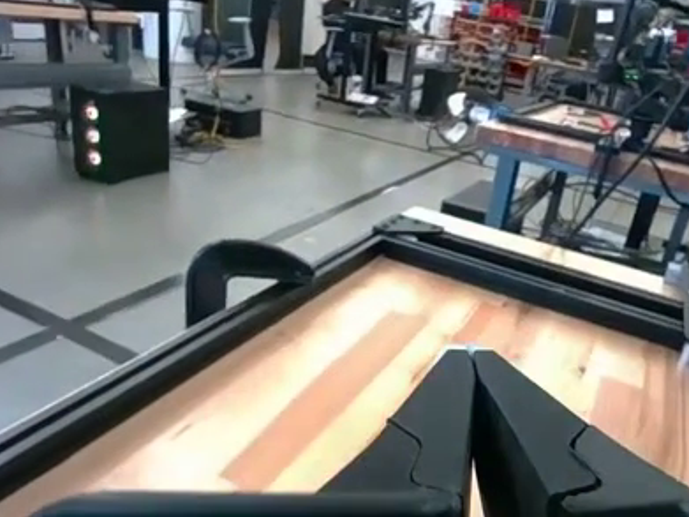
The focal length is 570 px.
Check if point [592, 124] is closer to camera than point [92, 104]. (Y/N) Y.
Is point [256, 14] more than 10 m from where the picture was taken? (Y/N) N.
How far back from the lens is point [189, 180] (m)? 3.17 m.
